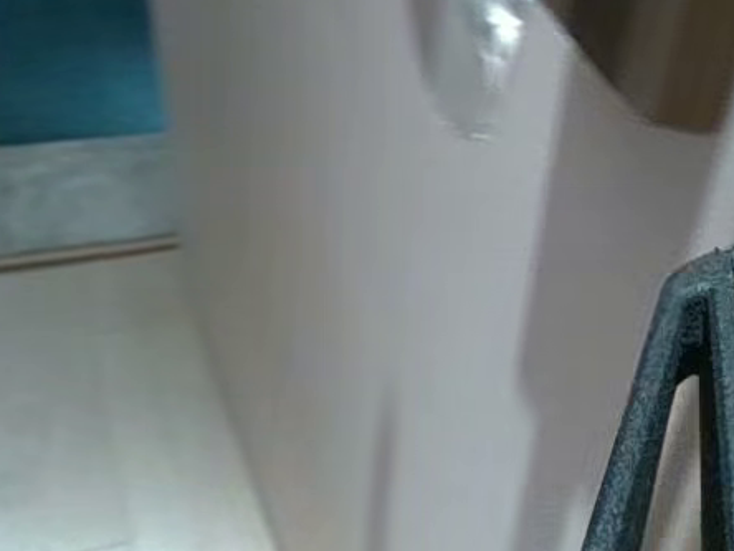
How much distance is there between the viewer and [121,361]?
1310 mm

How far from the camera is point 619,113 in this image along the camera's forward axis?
301 millimetres

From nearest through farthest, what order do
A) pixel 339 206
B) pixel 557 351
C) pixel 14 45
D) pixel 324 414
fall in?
1. pixel 557 351
2. pixel 339 206
3. pixel 324 414
4. pixel 14 45

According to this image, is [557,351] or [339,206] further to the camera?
[339,206]

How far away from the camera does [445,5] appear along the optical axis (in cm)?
25.2

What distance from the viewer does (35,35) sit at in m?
1.782

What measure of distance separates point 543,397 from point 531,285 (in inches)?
1.71

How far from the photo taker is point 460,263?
1.490ft

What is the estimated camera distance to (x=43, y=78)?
170.2 centimetres

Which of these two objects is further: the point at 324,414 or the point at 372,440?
the point at 324,414

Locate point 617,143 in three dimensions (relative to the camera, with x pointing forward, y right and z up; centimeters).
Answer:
(30.6, 7.3, 3.9)

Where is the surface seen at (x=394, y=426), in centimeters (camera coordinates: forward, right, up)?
(60.5, 1.7, -8.4)

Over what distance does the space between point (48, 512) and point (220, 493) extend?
0.163 metres

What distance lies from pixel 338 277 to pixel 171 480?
0.596 meters

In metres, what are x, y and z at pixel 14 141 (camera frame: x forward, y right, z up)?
(1.604, -0.452, 0.176)

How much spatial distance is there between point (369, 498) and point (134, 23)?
1.265 metres

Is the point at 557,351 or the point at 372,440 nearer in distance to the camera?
the point at 557,351

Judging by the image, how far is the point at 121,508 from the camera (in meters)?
1.169

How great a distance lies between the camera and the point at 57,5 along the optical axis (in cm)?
183.9

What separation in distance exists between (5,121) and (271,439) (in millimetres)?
809

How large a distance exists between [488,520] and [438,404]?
65 millimetres

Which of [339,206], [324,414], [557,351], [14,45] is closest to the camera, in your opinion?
[557,351]

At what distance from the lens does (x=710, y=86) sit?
24.8 centimetres
